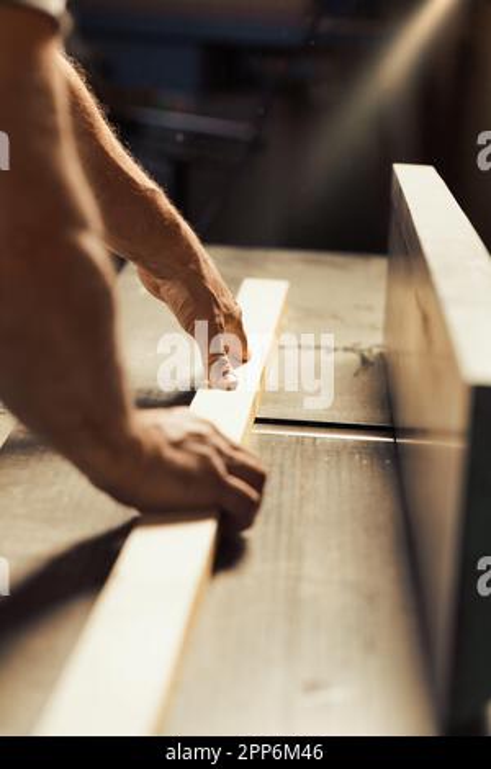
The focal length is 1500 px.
the light wooden plank near (157,578) distance from viewpoint: 161 cm
